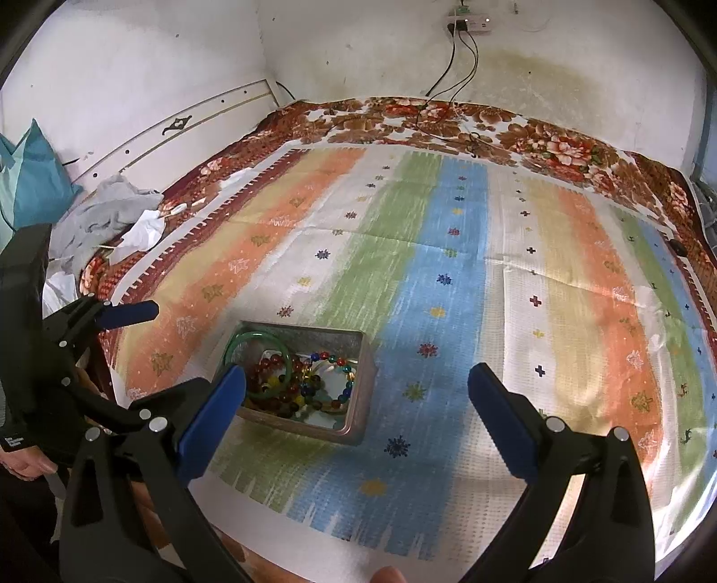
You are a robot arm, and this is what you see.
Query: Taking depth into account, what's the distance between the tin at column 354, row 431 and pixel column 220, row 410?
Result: Around 14.7 cm, point to point.
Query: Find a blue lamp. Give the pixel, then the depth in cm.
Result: I don't see a blue lamp.
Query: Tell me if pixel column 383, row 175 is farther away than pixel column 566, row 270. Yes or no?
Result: yes
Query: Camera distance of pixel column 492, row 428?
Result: Looks like 8.4 cm.
